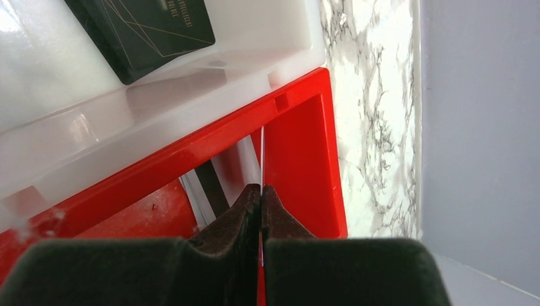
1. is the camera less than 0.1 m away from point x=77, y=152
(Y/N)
Y
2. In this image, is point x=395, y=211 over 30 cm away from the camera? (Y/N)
Y
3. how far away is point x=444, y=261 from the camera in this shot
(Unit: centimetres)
58.8 cm
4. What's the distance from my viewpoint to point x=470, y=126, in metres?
0.404 m
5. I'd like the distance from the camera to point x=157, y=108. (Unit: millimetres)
95 mm
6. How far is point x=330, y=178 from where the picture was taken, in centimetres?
16.0 cm
